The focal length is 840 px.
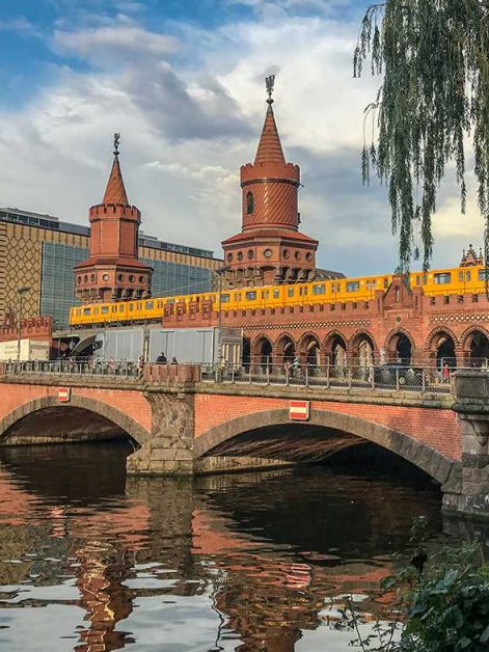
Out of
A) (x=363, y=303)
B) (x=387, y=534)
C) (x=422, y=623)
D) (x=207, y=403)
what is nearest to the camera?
(x=422, y=623)

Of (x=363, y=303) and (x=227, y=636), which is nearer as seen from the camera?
(x=227, y=636)

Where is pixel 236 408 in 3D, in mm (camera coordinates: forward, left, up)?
(39983, 397, -3877)

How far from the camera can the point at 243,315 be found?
65.1 meters

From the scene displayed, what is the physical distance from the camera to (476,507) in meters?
28.3

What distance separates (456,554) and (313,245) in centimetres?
6642

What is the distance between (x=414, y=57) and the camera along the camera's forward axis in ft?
44.8

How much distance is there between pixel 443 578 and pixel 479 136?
7880 millimetres

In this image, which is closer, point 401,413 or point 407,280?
point 407,280

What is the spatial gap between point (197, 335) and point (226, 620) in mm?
36671

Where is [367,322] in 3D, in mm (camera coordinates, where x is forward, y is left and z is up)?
(56288, -8198, 274)

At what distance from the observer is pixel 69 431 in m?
63.1

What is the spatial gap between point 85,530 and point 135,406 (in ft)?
48.7

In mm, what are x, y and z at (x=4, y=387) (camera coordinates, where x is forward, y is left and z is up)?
(59565, 16999, -4346)

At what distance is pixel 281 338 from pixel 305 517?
29.9 m

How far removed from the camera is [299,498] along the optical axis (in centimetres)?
3783

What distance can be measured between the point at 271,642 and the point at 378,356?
38.0 metres

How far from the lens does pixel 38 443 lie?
61.9m

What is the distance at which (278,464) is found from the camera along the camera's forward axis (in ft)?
154

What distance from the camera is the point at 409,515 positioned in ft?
110

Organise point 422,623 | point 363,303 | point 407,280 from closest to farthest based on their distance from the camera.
1. point 422,623
2. point 407,280
3. point 363,303

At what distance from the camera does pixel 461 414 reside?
93.0ft

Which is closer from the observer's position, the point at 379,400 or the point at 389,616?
the point at 389,616
